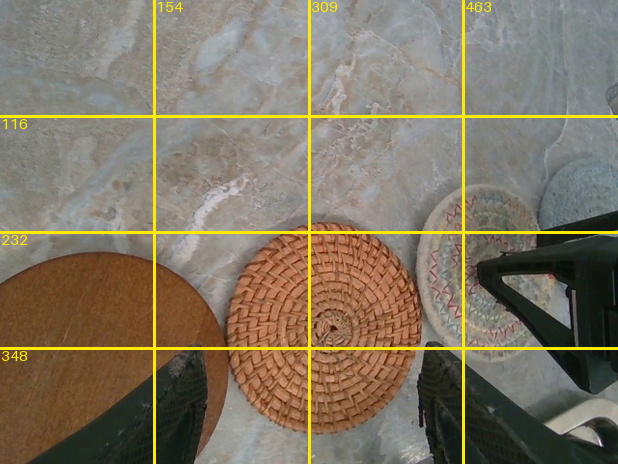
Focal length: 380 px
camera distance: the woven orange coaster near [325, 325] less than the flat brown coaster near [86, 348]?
Nope
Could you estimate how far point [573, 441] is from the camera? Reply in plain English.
Along the camera's viewing axis, point [573, 441] is 23.6 cm out.
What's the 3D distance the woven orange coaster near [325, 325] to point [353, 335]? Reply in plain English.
The woven orange coaster near [325, 325] and point [353, 335] sit about 1.7 cm from each other.
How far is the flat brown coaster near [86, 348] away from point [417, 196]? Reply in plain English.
Taking depth into account, the flat brown coaster near [86, 348] and point [417, 196] are 18.6 cm apart.
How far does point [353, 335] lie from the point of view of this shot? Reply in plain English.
From the viewpoint of this photo, point [353, 335] is 20.0 cm away.
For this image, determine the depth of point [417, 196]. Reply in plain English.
The camera is separated from point [417, 196] by 22.5 cm.
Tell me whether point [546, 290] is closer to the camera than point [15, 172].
Nope
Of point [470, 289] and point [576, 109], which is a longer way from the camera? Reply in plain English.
Seen from the camera, of point [470, 289] and point [576, 109] the further one is point [576, 109].
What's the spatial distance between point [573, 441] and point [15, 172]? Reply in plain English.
The distance separating point [573, 441] and point [15, 172] is roughly 34.1 cm.
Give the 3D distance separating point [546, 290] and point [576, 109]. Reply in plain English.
The vector from point [546, 290] to point [576, 109] has a length of 13.9 cm.
